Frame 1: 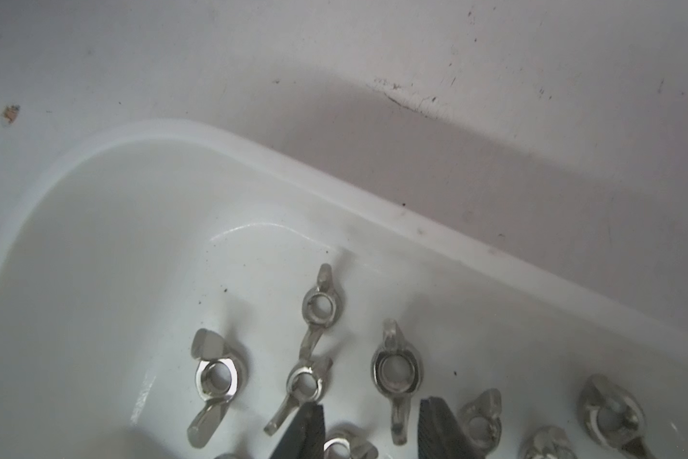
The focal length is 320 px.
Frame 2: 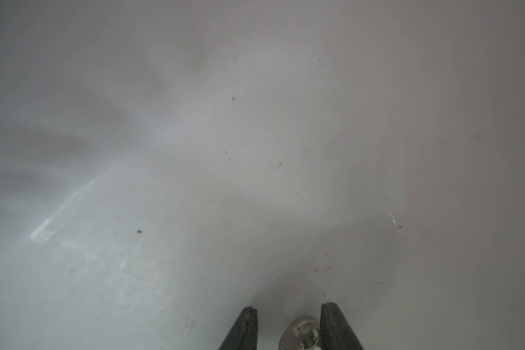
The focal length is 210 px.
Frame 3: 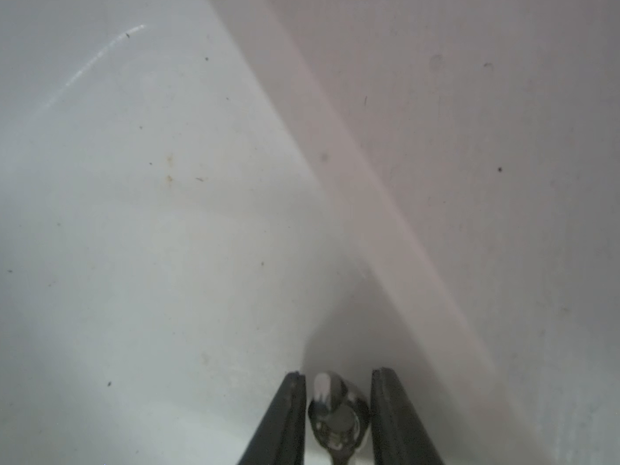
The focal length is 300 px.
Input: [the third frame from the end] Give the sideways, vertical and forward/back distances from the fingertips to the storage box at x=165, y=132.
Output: 0.051 m left, 0.069 m up, 0.024 m forward
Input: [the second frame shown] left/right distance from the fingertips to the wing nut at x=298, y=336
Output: 0.010 m right
